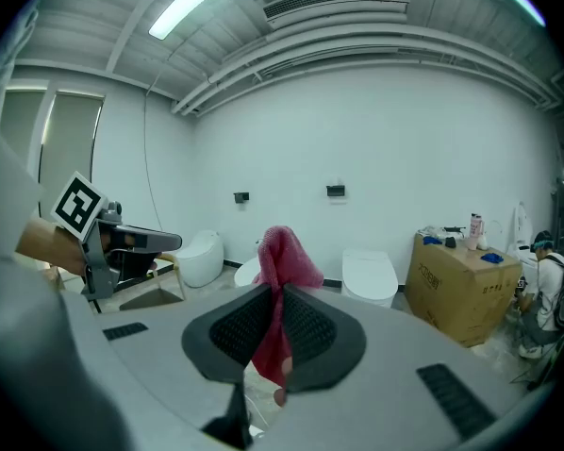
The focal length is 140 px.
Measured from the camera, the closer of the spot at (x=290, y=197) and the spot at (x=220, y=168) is the spot at (x=290, y=197).
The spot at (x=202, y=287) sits 1.58 metres from the camera.
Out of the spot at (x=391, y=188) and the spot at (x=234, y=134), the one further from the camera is the spot at (x=234, y=134).
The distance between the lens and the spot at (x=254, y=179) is 1.66 metres.
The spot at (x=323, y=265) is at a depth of 1.51 metres.
